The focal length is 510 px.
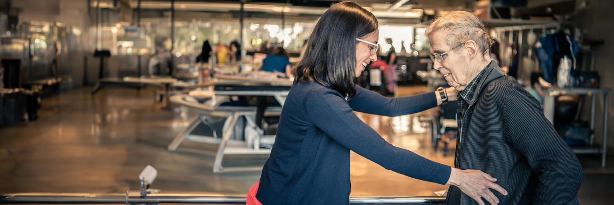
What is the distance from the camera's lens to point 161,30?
18016 mm

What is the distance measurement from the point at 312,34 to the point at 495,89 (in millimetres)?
565

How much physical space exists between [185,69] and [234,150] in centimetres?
990

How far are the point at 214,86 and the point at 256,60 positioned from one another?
4758mm

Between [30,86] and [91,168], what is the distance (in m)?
4.85

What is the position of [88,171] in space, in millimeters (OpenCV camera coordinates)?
(-2132, 675, 4934)

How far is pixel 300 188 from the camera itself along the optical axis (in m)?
1.54

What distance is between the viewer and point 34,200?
195 centimetres

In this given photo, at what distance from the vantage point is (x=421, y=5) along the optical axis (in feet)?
60.1

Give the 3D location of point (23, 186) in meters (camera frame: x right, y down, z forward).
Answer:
(-2.47, 0.73, 4.41)

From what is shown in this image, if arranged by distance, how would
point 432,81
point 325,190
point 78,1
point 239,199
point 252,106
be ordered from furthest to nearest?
point 78,1
point 432,81
point 252,106
point 239,199
point 325,190

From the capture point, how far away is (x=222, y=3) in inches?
725

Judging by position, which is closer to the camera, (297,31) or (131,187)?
(131,187)

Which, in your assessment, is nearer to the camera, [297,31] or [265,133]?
[265,133]

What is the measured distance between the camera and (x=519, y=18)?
8.19 m

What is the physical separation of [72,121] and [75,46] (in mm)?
8021

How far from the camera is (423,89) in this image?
1538cm

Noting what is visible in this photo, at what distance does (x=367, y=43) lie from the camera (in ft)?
5.12

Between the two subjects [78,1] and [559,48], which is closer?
[559,48]

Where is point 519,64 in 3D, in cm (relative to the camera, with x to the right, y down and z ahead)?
(405, -72, 967)

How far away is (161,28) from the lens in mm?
18000

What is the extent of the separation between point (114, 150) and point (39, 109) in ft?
16.5

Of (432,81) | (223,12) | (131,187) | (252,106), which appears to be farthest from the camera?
(223,12)
